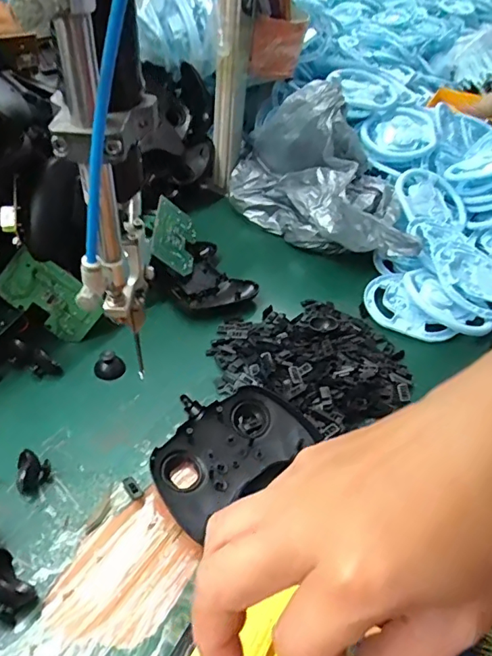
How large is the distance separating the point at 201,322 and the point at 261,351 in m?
0.076

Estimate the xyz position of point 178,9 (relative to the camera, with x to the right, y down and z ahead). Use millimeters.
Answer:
(-88, -415, 653)

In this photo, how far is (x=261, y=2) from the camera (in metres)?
0.587

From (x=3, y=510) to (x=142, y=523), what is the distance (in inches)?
3.75

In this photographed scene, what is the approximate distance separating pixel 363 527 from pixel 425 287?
0.426 metres

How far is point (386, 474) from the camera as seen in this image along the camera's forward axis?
0.556ft

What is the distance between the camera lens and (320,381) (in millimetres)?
428

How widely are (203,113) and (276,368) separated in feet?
1.442

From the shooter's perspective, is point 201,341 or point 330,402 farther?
point 201,341

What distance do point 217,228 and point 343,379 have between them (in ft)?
1.139

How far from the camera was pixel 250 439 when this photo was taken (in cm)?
38.8

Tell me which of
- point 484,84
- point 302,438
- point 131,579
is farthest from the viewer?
point 484,84

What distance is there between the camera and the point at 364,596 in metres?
0.147

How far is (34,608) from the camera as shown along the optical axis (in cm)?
29.9

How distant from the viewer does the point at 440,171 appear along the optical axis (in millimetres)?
676

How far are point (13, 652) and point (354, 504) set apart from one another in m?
0.235

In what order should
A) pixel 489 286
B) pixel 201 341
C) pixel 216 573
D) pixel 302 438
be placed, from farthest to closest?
pixel 489 286, pixel 201 341, pixel 302 438, pixel 216 573

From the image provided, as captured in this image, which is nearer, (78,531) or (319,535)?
(319,535)

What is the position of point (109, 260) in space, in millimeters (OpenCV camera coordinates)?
(-64, -32, 235)

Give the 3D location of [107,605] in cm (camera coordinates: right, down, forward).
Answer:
(-8.3, 16.6, 30.0)

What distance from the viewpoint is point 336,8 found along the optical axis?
4.585 feet

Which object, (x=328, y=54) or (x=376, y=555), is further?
(x=328, y=54)

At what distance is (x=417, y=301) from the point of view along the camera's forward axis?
522 mm
